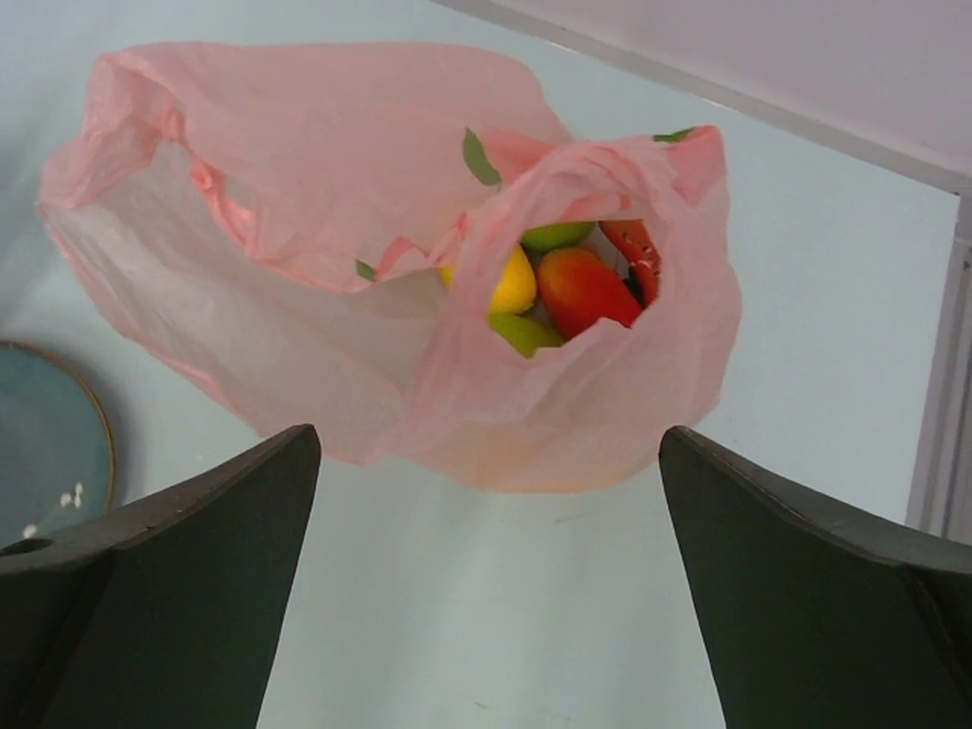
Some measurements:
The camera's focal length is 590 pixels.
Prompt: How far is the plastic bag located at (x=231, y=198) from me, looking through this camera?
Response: 31.2 cm

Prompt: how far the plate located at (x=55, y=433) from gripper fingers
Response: 41.5 cm

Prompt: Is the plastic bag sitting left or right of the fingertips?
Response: Left

